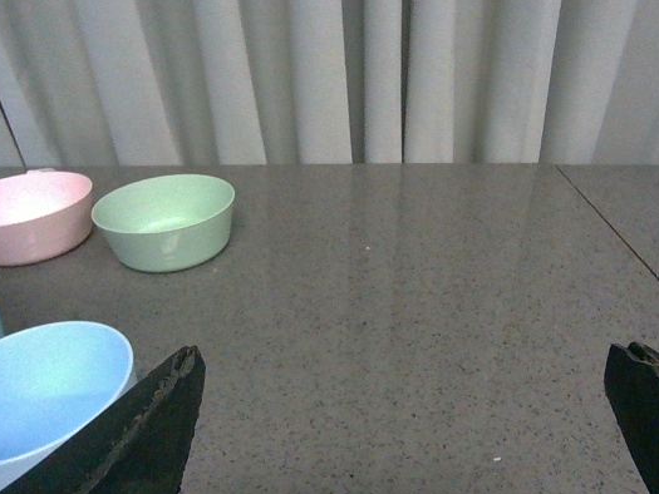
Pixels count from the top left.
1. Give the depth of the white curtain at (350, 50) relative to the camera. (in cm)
57.9
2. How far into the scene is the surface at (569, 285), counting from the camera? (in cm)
38.6
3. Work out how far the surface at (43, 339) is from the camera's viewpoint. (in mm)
236
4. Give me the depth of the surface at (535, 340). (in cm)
33.0
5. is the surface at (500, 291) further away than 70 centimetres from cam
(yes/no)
No.
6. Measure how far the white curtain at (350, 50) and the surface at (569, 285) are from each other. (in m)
0.363
